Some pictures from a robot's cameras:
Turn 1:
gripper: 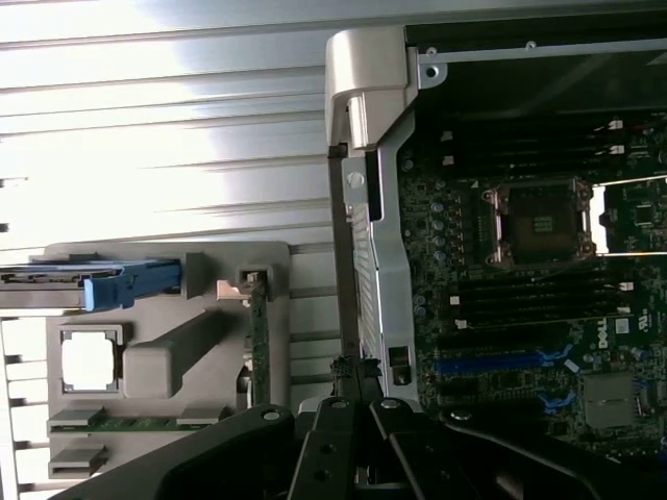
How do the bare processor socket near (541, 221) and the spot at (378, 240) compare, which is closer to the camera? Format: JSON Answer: {"answer": "spot at (378, 240)"}
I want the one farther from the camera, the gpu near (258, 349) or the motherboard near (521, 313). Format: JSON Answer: {"answer": "motherboard"}
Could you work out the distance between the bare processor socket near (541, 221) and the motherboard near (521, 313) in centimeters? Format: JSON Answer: {"answer_cm": 8.1}
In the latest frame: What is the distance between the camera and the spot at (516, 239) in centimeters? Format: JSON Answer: {"answer_cm": 35.1}
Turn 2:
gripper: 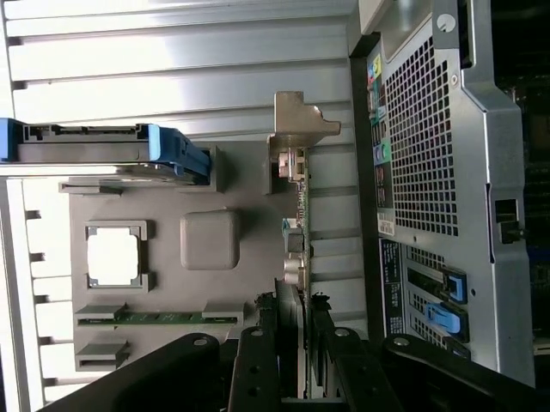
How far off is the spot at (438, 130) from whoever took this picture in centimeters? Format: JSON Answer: {"answer_cm": 18.6}
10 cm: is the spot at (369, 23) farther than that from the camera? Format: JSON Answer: {"answer": true}
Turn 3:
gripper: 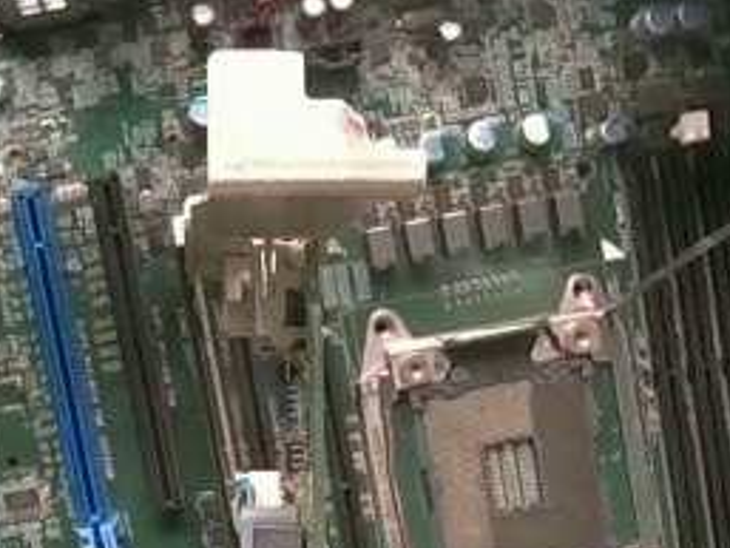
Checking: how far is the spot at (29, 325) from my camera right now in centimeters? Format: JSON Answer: {"answer_cm": 29.5}
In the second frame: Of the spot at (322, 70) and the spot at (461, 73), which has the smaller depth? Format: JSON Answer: {"answer": "spot at (461, 73)"}
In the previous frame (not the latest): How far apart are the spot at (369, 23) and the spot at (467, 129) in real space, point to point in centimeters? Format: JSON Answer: {"answer_cm": 13.1}
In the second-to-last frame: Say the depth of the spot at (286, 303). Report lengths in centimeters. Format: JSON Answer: {"answer_cm": 13.9}
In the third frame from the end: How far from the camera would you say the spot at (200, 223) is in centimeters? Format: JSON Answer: {"answer_cm": 37.0}
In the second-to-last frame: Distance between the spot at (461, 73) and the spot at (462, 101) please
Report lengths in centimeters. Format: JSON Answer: {"answer_cm": 1.4}
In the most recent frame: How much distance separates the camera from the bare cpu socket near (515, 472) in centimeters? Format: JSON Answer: {"answer_cm": 31.5}
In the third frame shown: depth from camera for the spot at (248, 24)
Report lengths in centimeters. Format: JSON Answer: {"answer_cm": 29.7}
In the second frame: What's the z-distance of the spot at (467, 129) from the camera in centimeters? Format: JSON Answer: {"answer_cm": 15.9}
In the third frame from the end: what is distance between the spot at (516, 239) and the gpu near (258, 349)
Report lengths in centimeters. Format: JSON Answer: {"answer_cm": 23.3}
